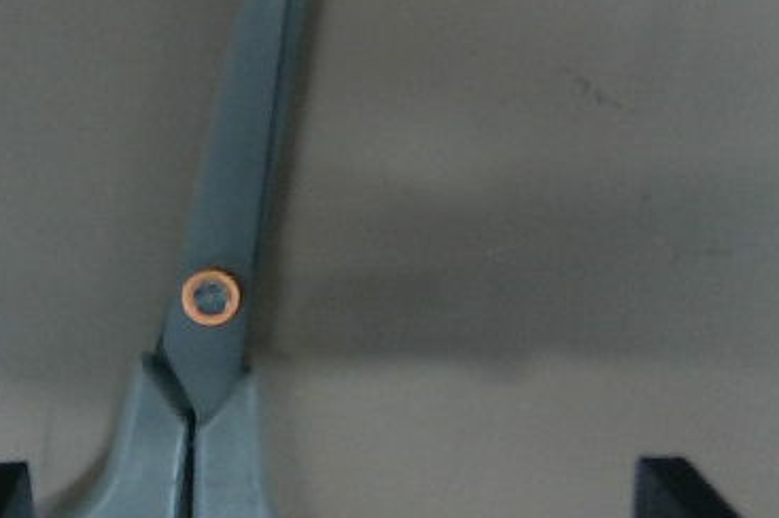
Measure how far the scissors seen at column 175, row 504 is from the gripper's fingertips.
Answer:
Approximately 42 millimetres.
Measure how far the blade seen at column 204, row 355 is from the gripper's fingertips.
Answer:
Approximately 36 millimetres.
